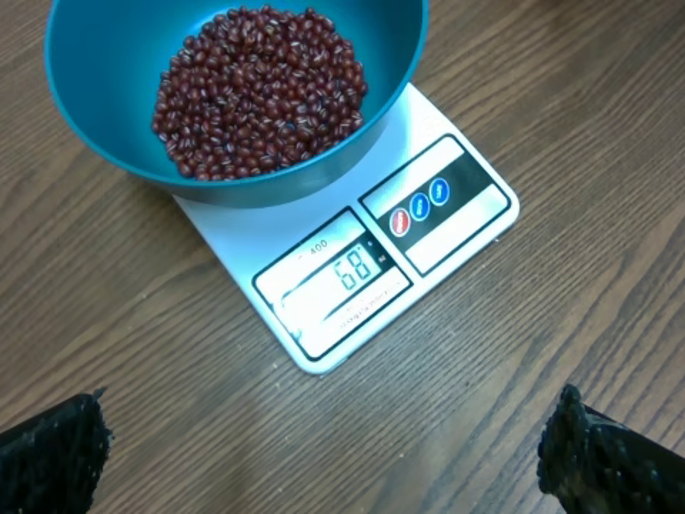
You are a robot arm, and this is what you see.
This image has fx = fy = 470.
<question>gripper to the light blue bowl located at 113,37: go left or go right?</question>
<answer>Left.</answer>
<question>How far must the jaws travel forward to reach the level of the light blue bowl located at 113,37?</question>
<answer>19.0 centimetres.</answer>
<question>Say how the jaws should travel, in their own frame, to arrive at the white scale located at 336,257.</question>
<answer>Right: 0.2 centimetres, down: 3.7 centimetres and forward: 15.4 centimetres.</answer>
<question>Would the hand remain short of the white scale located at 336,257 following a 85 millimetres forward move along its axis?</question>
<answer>Yes.</answer>
